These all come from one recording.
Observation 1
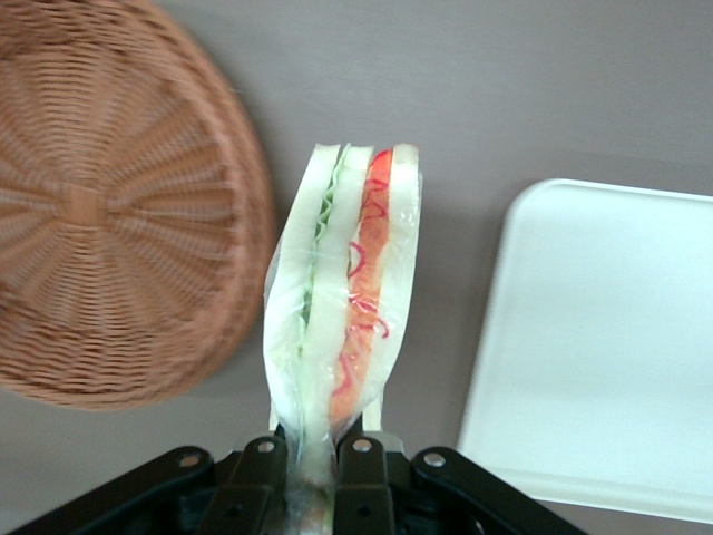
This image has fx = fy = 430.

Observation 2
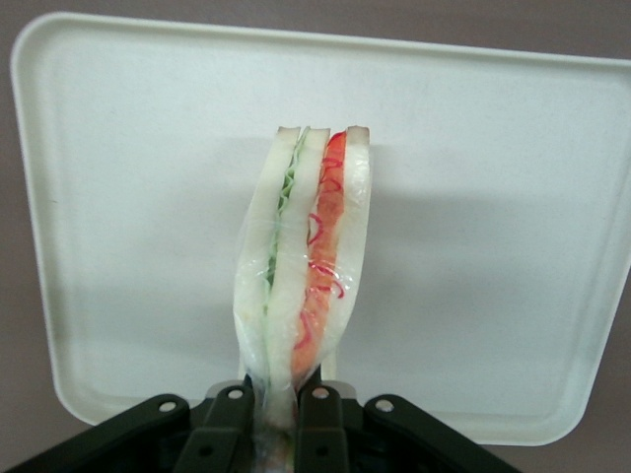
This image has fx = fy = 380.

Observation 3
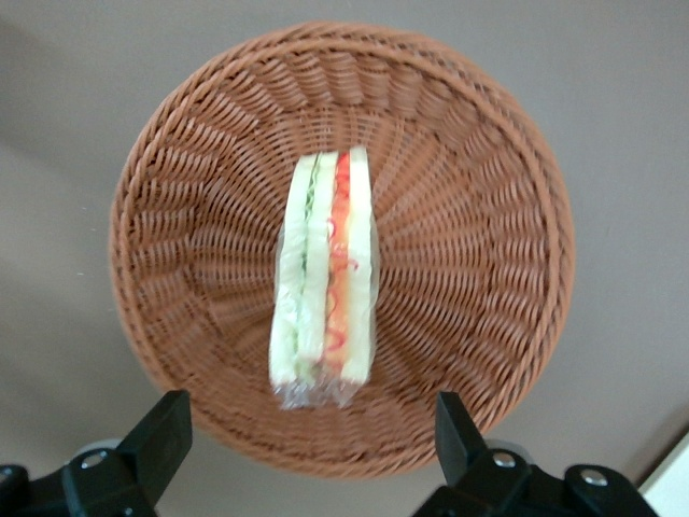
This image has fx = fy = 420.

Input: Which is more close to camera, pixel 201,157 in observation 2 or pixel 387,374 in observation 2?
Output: Pixel 201,157 in observation 2.
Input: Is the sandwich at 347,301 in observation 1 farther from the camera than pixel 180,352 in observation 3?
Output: No.
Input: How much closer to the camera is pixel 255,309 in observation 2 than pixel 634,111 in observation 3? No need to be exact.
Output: 16 centimeters.
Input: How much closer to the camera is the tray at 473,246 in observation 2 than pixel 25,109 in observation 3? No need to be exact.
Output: 5 centimeters.
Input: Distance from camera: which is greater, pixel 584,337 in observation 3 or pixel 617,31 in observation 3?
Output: Pixel 584,337 in observation 3.
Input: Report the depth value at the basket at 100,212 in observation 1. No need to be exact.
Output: Approx. 32 centimeters.
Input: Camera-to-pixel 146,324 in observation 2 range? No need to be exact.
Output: Approx. 26 centimeters.
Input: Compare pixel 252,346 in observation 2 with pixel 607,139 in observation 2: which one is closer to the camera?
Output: Pixel 252,346 in observation 2.
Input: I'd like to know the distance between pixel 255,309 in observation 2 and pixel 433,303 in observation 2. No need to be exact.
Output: Approx. 17 centimeters.
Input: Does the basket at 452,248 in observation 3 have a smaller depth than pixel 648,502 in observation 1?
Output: Yes.
